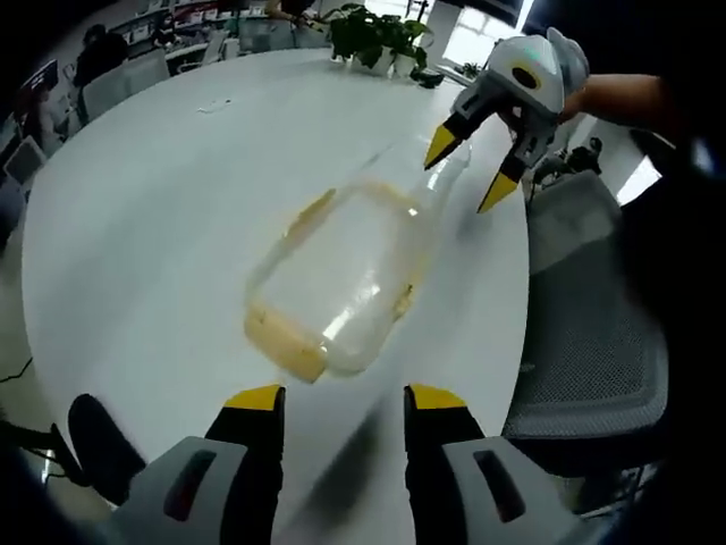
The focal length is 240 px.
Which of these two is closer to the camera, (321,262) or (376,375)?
(376,375)

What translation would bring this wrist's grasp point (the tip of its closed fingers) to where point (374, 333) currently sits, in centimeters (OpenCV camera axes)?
(1.6, -0.8, 4.6)

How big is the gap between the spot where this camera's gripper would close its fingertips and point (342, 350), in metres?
0.035

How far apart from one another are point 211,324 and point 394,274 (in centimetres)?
14.9

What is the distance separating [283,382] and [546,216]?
47.5 cm

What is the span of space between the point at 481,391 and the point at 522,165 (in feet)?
0.668

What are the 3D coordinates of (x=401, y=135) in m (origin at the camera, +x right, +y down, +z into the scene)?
(0.074, -0.232, 0.350)

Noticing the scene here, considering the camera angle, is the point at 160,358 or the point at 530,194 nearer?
the point at 160,358

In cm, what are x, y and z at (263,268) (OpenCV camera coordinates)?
(-7.2, -0.5, 17.6)

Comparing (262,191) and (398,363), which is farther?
(262,191)

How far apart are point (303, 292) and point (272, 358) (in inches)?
2.10

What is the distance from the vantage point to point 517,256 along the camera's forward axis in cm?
26.1

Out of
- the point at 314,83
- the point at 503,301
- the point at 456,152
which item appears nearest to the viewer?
the point at 503,301

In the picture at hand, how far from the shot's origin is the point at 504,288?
22.4 cm

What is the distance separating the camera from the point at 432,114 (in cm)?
48.1

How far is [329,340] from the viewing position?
0.527 ft

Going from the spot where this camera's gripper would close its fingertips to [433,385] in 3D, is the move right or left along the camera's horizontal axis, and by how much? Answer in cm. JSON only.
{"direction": "right", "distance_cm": 6.0}

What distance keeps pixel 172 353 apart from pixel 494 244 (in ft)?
1.107

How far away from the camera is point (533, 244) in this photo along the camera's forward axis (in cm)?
32.8

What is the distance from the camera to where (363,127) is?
13.19 inches

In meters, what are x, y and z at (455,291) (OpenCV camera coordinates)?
(0.090, 0.015, 0.206)

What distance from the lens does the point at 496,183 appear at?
18.3 cm

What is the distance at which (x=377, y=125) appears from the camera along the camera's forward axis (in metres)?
0.352

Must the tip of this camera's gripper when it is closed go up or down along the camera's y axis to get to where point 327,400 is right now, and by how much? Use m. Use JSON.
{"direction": "down", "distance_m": 0.030}

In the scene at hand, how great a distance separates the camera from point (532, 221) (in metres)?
0.357

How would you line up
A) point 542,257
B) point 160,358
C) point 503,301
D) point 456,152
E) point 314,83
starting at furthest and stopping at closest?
1. point 314,83
2. point 456,152
3. point 542,257
4. point 503,301
5. point 160,358

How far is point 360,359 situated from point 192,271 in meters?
0.147
